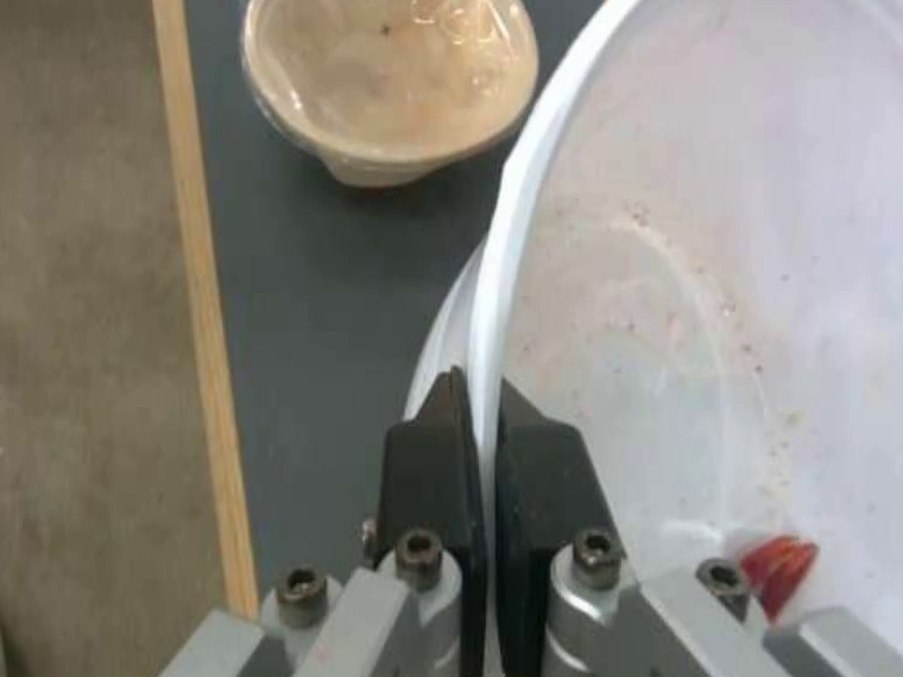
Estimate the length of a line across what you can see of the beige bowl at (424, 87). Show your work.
Real span ≈ 19.1 cm
Opposite edges: (253, 87), (534, 87)
Span in the image = 534 - 253 = 281 px
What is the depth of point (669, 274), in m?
0.204
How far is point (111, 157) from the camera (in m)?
1.225
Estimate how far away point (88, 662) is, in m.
0.992
